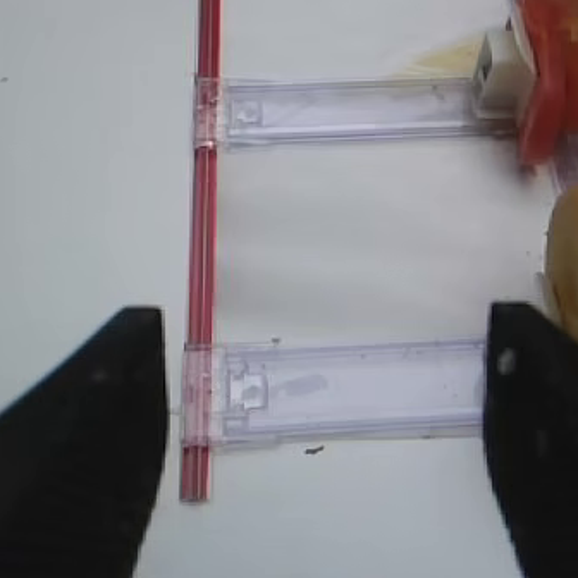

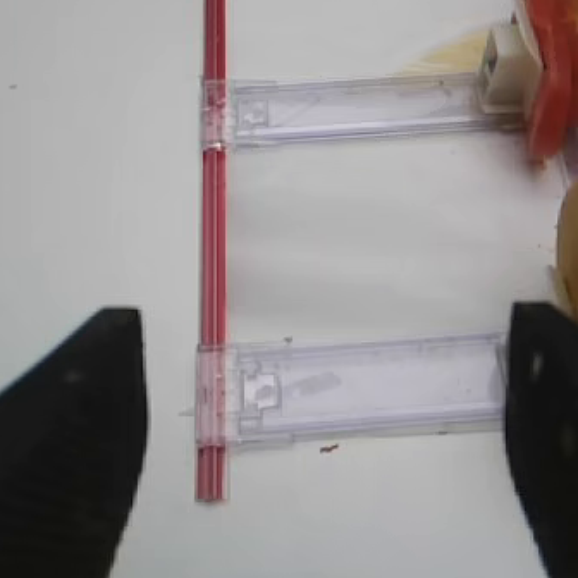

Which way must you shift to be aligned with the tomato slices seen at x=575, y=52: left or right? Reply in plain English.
It's right for the tomato slices seen at x=575, y=52.
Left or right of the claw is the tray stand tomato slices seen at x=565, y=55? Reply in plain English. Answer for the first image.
Right, that's it.
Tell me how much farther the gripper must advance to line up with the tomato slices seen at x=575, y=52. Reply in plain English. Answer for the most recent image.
It's 25.2 centimetres.
